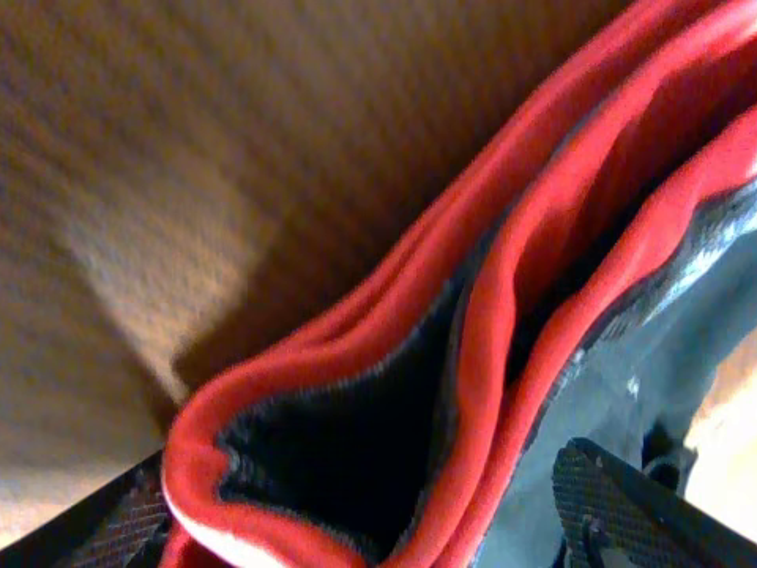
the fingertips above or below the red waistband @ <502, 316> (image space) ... below
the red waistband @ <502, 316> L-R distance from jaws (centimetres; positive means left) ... -2
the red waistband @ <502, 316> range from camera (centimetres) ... 8
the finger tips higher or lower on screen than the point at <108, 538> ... higher
